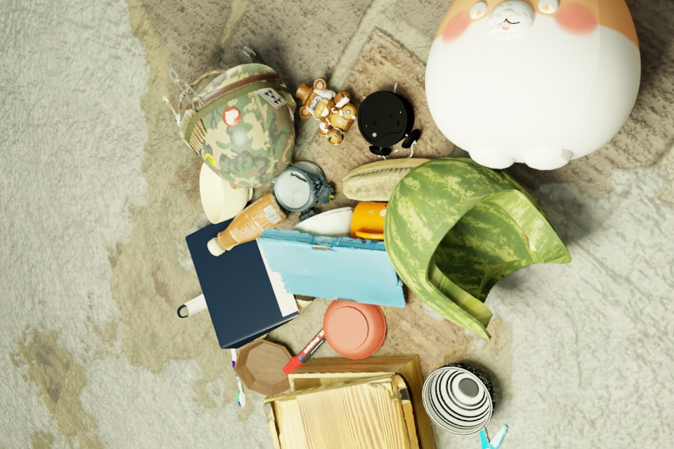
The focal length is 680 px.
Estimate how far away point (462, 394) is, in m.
1.112
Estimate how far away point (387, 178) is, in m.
1.093
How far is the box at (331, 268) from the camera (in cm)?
115.2
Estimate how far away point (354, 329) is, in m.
1.212
